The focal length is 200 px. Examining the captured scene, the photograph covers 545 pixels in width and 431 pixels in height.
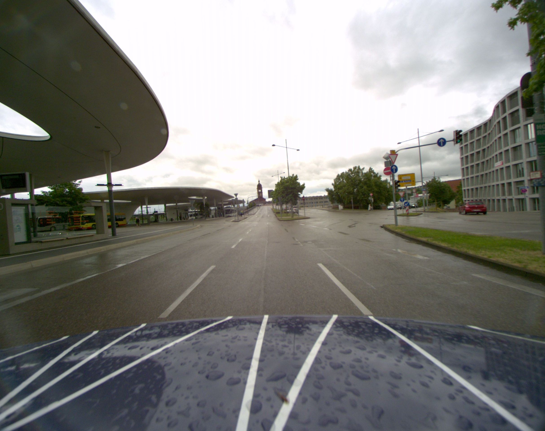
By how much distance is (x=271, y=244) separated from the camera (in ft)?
33.7

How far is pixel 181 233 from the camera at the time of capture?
1714cm

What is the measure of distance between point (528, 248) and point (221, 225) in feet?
82.7

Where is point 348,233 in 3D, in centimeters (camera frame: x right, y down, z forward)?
(491, 117, 1344)

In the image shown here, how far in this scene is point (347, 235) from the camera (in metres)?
12.5

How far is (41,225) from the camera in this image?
1036cm

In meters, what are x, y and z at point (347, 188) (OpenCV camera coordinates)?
(19.58, -7.15, 54.03)

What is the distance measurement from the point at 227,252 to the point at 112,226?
1381cm

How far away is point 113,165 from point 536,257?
28493mm

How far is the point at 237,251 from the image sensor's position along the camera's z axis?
8802 mm

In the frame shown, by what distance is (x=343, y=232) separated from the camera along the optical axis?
46.2ft

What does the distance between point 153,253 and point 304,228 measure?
12.1 metres

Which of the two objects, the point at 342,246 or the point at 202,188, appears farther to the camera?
the point at 202,188

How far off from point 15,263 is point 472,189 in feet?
311

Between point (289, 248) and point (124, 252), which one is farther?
point (124, 252)

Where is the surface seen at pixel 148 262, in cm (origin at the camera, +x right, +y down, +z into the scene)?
(-448, 169, 720)

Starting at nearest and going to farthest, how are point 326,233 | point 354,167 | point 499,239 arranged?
point 499,239, point 326,233, point 354,167

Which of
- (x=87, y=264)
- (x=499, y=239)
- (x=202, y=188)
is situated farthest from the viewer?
(x=202, y=188)

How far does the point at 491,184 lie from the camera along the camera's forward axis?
56836mm

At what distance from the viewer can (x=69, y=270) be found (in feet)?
21.4

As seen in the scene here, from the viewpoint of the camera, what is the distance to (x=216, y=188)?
52751 mm

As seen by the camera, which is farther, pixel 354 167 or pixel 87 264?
pixel 354 167

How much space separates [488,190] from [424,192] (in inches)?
1611
